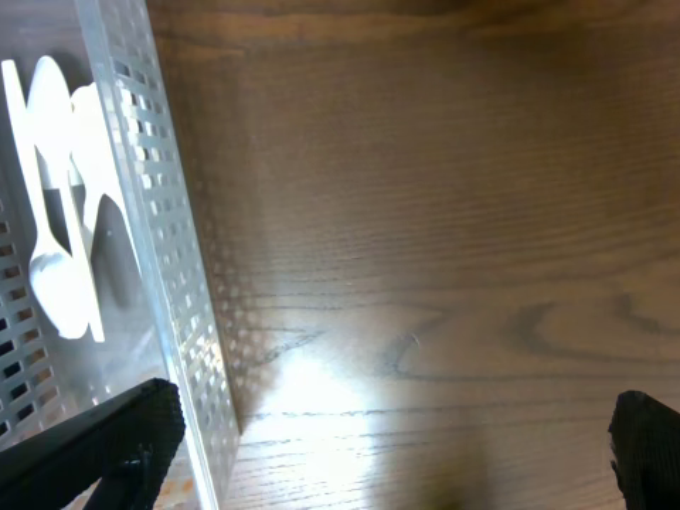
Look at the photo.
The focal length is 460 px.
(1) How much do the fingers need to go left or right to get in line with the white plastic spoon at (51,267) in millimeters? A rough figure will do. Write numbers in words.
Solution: left two hundred eight millimetres
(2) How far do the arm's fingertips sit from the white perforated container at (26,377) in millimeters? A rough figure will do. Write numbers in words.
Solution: two hundred eighty-five millimetres
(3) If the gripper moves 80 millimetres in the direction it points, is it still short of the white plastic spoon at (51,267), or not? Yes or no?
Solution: yes
